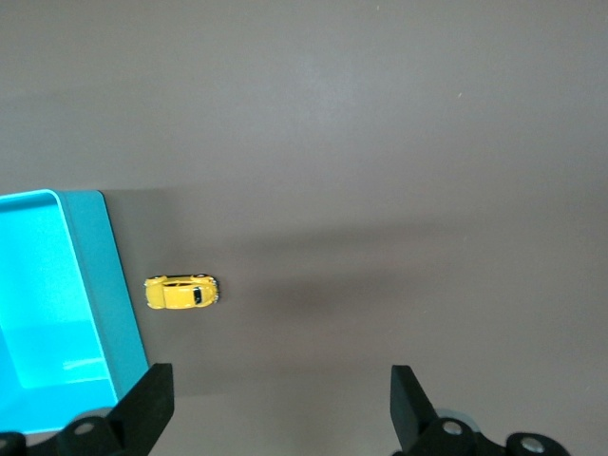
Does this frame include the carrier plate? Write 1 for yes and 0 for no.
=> 0
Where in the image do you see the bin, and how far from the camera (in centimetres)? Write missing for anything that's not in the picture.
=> (114, 285), 51.9 centimeters
